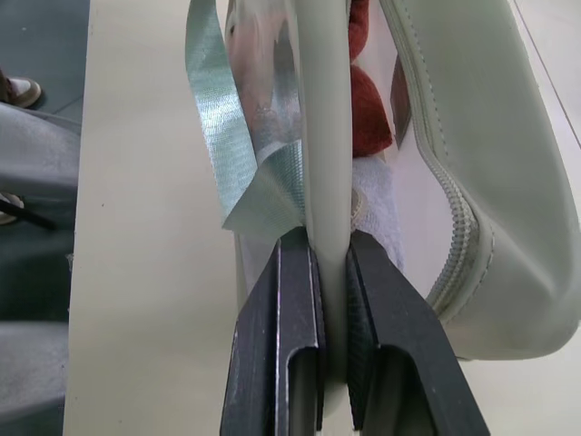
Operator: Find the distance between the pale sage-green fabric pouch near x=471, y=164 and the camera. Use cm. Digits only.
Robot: 9.7
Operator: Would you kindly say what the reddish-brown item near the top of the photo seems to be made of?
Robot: It seems to be made of a soft, fuzzy plush fabric.
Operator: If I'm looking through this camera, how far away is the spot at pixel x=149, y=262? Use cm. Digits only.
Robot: 22.1
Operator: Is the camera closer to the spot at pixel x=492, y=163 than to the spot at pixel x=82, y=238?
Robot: Yes.
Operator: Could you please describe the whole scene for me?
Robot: A dark two-fingered gripper is holding the edge of an open, pale sage-green bag on a light tabletop. The bag has a zipper, a clear panel and a shiny pale teal strap, and some soft fuzzy items can be seen inside it. Beyond the table's left edge there is a dark floor with grey objects and part of someone's footwear.
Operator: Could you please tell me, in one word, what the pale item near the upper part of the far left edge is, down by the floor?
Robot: Shoe
